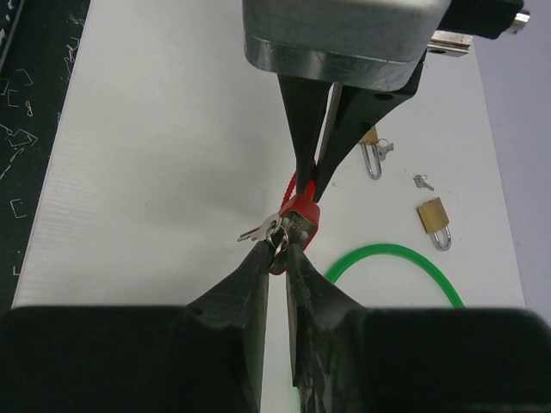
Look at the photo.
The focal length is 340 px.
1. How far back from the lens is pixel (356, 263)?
about 371 millimetres
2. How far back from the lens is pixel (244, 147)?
about 328 millimetres
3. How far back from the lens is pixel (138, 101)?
about 281 millimetres
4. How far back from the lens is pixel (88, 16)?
about 276 millimetres
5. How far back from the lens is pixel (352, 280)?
about 361 millimetres
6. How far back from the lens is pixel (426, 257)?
about 444 millimetres
